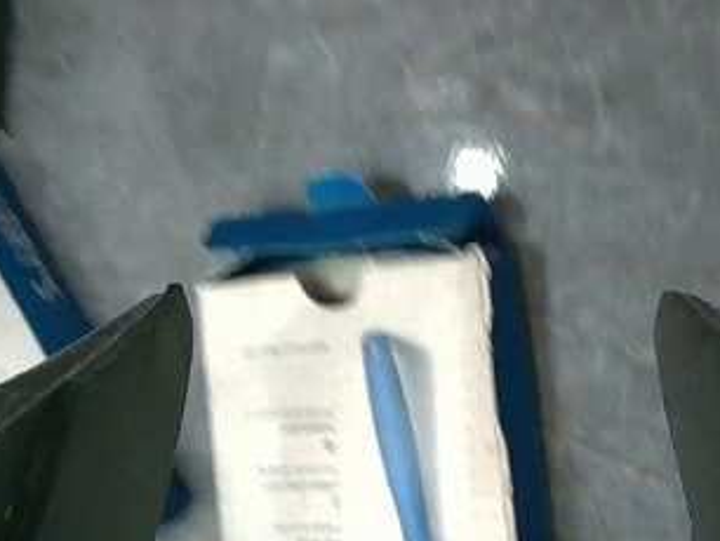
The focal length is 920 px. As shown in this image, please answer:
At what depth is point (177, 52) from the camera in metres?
0.393

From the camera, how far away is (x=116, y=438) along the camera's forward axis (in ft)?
0.388

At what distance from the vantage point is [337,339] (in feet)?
1.081

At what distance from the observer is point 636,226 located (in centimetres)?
31.1

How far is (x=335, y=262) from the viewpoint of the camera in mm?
331

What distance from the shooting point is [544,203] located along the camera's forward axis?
1.068 feet

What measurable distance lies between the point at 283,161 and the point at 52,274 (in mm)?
125

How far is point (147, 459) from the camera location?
0.428ft

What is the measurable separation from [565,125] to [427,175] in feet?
0.184

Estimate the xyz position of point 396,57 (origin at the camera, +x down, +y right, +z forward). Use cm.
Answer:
(-8.2, 1.4, 34.8)

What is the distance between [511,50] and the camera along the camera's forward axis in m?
0.328

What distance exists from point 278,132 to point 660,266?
15.9cm

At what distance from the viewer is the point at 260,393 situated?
344mm

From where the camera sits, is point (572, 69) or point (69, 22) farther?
point (69, 22)

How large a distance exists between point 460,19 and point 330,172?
7.8cm

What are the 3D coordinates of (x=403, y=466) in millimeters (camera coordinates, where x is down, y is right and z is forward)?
(66, 15, 318)

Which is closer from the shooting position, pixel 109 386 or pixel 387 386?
pixel 109 386

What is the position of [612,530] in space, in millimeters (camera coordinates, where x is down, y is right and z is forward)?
(90, 88, 322)

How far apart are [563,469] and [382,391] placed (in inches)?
2.79

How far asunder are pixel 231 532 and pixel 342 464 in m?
0.054

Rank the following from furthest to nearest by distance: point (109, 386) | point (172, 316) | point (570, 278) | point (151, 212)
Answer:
point (151, 212)
point (570, 278)
point (172, 316)
point (109, 386)

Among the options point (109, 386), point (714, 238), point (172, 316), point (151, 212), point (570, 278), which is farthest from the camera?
point (151, 212)

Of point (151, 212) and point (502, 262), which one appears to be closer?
point (502, 262)
